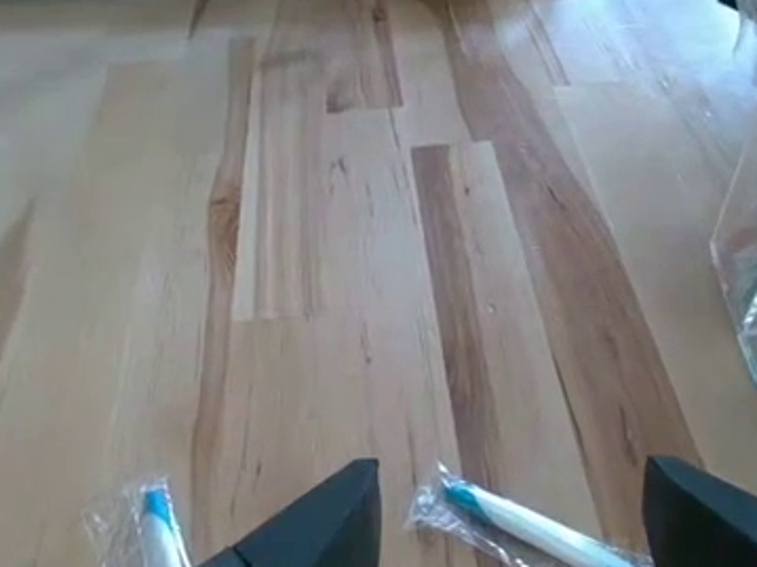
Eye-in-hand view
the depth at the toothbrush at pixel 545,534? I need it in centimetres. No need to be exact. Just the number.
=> 23
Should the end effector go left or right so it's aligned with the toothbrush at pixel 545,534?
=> right
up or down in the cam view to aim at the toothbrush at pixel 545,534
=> down
